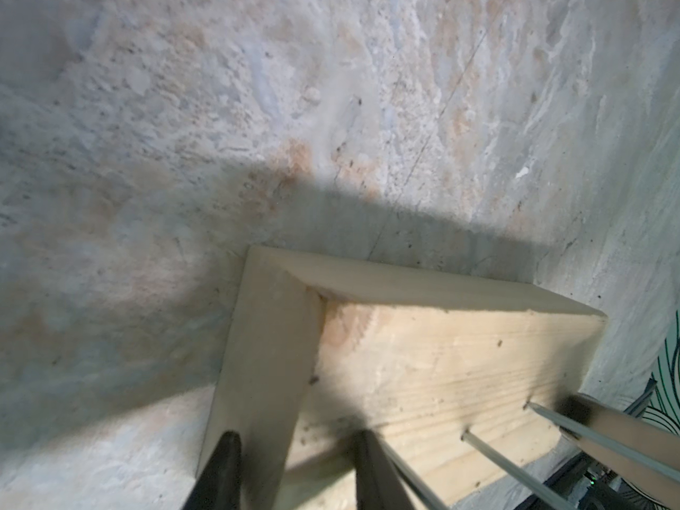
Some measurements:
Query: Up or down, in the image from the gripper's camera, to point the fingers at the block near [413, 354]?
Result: up
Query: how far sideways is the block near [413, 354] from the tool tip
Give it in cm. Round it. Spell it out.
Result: right three centimetres
